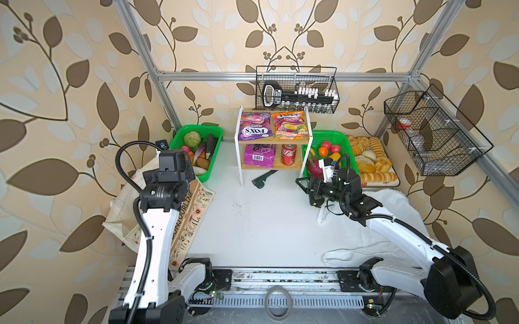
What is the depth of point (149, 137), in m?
0.921
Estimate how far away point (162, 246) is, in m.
0.404
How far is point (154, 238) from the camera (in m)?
0.405
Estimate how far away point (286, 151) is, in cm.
82.4
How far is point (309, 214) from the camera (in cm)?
92.3
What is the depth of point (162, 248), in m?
0.405
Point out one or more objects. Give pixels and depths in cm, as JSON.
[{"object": "orange fruit candy bag", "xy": [288, 127], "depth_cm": 77.0}, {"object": "purple grape candy bag", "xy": [260, 155], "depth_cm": 85.5}, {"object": "purple Fox's candy bag", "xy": [250, 127], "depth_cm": 77.8}, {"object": "green cabbage", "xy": [192, 139], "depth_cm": 112.2}]
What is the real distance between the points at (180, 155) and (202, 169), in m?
0.534
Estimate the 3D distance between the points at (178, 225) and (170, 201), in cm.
40.4
